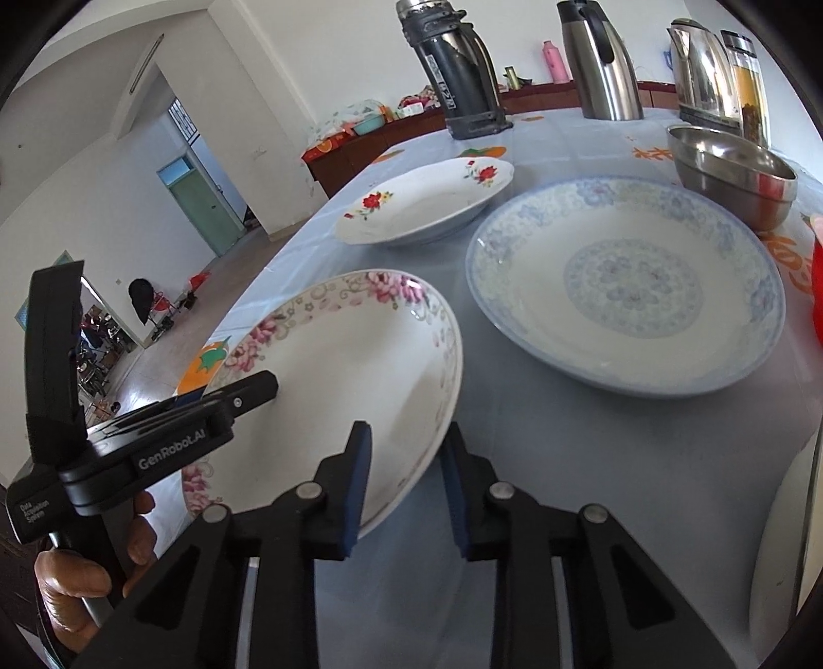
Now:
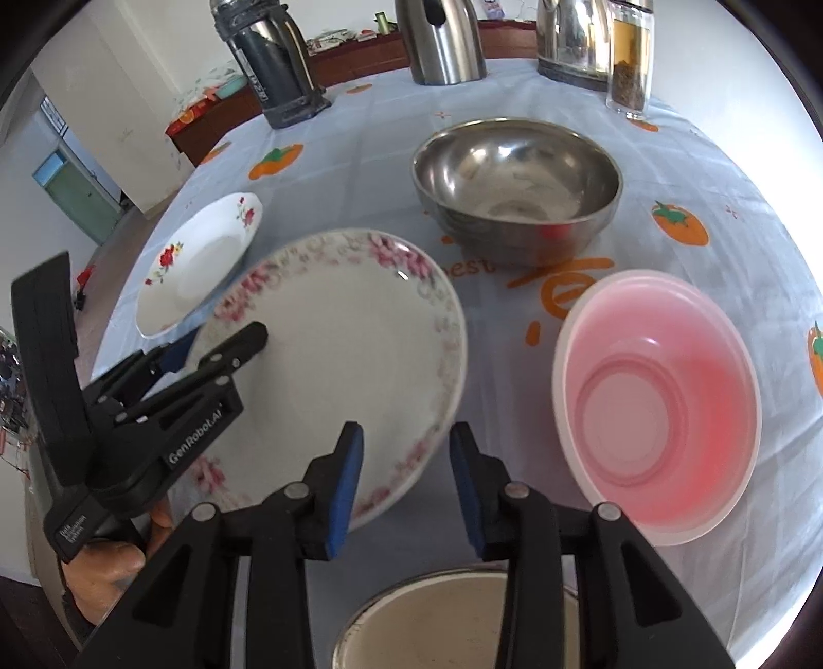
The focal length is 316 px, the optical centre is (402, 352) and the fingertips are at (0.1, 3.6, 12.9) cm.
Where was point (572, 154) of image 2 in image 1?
[759, 157]
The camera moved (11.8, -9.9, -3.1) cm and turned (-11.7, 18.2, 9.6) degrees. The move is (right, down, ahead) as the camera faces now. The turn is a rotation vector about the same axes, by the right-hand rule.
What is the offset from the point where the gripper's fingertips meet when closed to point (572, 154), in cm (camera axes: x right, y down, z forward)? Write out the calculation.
In image 1: (759, 157)
Lens distortion: too large to triangulate
Depth by eye ≈ 15.7 cm
Right of the camera ≈ 11.3 cm
Down from the camera ≈ -13.1 cm
Offset = (right, down, depth) - fingertips = (11.3, -13.1, 15.7) - (0.1, 3.6, 12.9) = (11.2, -16.7, 2.8) cm
If I closed now, would that point be between the fingertips? no
